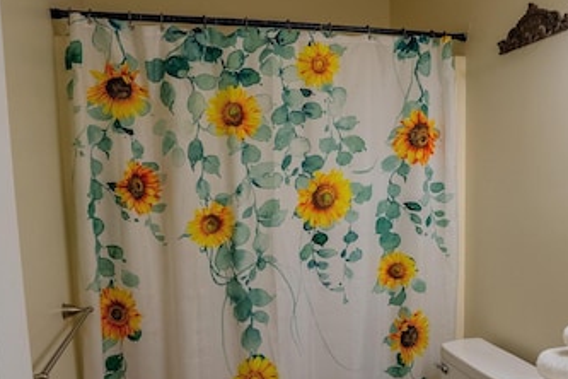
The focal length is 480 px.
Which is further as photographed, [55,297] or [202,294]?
[202,294]

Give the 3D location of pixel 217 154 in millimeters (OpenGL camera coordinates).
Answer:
(-228, 115, -1774)

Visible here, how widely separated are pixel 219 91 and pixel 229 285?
0.70 m

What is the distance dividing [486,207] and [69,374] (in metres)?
1.58

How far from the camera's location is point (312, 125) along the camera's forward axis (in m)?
1.82

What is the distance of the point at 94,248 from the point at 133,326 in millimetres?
305

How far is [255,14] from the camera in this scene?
2573mm

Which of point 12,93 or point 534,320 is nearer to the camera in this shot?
point 12,93

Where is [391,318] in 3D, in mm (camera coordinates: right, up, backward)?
(436, -522, -1858)

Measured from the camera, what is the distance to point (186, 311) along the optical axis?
1729mm

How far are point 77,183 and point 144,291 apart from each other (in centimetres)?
42

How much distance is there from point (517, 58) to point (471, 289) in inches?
35.0

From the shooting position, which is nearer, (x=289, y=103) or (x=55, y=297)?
(x=55, y=297)

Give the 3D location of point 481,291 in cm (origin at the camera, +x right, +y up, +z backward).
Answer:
(79, -40, -181)

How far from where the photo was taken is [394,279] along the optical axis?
1.86 metres

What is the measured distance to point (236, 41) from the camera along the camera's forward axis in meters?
1.78

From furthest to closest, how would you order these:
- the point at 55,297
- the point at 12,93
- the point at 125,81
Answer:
the point at 125,81 > the point at 55,297 > the point at 12,93

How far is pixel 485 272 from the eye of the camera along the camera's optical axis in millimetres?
1788

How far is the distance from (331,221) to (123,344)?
0.87 meters

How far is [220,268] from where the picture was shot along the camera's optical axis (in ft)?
5.79

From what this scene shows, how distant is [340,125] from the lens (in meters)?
1.84

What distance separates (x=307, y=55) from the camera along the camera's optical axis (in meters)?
1.82

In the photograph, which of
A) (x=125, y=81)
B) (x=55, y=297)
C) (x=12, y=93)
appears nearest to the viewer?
(x=12, y=93)
